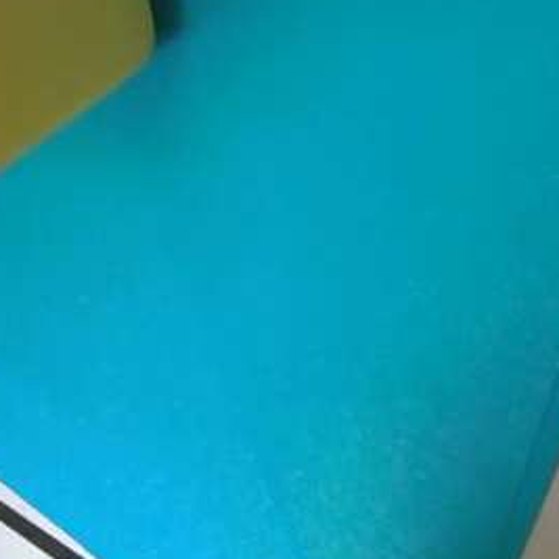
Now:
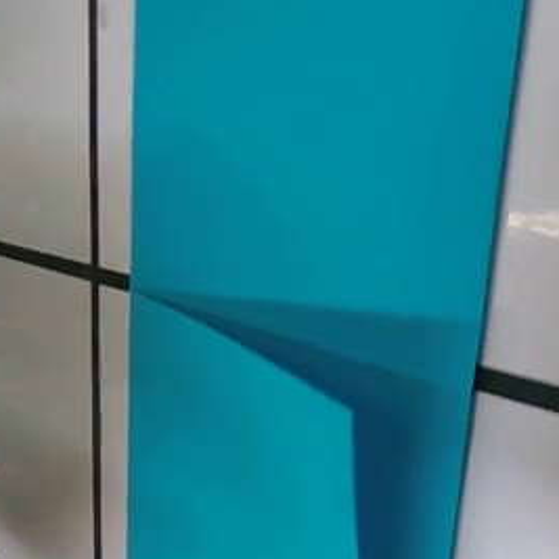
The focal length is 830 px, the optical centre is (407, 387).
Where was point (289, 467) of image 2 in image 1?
[284, 80]
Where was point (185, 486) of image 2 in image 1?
[60, 148]
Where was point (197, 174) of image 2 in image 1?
out of view
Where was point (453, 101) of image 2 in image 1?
out of view
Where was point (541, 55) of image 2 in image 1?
out of view
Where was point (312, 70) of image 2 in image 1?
out of view
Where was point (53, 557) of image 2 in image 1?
out of view
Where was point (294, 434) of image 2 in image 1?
[299, 6]
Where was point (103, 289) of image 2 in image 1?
out of view
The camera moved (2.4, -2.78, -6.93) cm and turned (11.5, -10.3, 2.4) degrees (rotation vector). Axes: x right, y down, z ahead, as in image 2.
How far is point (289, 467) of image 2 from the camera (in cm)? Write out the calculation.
Match in image 1: (284, 80)
Lens distortion: small
With the camera's turn undone = (284, 80) rotated by (-11.5, 10.3, -2.4) degrees = (428, 263)
Disparity in y = 263 - 467 = -204 px
Pixels from centre = 263 - 387 = -124 px
Depth = (focal length * move down - pixels from centre * move ahead) / disparity = (830 * (-2.78) - (-124) * (-6.93)) / (-204) = (-2307.4 - 859.32) / (-204) = -3166.72 / (-204) = 15.5 cm
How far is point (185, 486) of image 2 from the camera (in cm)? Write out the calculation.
Match in image 1: (60, 148)
Lens distortion: small
With the camera's turn undone = (60, 148) rotated by (-11.5, 10.3, -2.4) degrees = (228, 339)
Disparity in y = 339 - 486 = -147 px
Pixels from centre = 339 - 387 = -48 px
Depth = (focal length * move down - pixels from centre * move ahead) / disparity = (830 * (-2.78) - (-48) * (-6.93)) / (-147) = (-2307.4 - 332.64) / (-147) = -2640.04 / (-147) = 18.0 cm
